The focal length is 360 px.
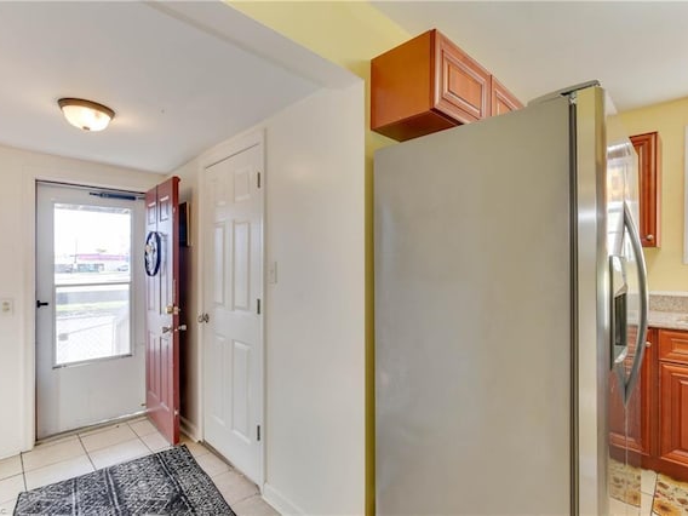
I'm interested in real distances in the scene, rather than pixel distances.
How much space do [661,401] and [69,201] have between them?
448 centimetres

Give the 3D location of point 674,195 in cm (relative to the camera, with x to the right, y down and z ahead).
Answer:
(229, -43, 241)

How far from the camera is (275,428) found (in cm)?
200

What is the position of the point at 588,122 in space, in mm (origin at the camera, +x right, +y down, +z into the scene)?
(602, -332, 864)

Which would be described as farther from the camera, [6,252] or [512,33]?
[6,252]

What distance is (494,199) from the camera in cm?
103

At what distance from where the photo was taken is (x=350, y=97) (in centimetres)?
155

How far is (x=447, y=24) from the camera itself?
5.09 ft

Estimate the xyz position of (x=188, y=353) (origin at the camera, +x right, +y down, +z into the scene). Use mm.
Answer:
(-1283, 786, 2970)

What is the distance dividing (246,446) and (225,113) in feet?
6.62

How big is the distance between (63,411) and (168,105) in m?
2.68

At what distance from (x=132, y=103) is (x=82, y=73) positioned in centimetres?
31

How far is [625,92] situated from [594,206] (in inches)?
80.8

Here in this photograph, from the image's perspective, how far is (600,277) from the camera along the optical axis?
852 mm

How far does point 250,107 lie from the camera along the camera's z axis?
1946 mm

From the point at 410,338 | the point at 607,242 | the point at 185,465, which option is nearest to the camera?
the point at 607,242

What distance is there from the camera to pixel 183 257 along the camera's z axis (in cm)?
302

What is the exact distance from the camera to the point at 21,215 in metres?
2.69

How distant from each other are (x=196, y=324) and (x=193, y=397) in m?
0.61

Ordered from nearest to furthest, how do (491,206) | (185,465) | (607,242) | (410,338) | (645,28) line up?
(607,242) → (491,206) → (410,338) → (645,28) → (185,465)

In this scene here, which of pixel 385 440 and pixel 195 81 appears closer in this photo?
pixel 385 440

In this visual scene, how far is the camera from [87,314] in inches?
123
